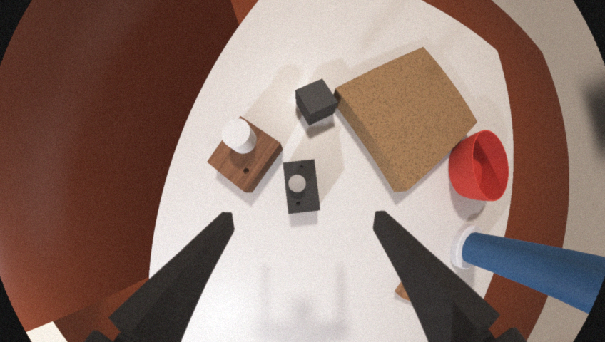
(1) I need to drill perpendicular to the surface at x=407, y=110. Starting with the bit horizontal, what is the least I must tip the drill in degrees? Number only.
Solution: 90
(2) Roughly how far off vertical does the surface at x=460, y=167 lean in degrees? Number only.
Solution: 5
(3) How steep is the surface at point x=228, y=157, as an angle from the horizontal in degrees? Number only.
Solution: 0
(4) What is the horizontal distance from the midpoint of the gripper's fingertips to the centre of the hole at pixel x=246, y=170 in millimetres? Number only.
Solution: 90
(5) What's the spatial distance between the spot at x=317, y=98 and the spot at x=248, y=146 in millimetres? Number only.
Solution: 116
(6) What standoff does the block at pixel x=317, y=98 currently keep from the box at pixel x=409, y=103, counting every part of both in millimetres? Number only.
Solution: 10
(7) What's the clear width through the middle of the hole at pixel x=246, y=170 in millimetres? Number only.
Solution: 8
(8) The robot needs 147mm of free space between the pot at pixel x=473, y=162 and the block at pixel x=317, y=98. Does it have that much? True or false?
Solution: True.
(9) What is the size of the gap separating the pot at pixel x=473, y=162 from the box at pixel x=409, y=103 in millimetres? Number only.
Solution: 6
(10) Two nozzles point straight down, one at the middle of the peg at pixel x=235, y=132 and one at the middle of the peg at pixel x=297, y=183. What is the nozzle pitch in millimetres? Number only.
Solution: 94
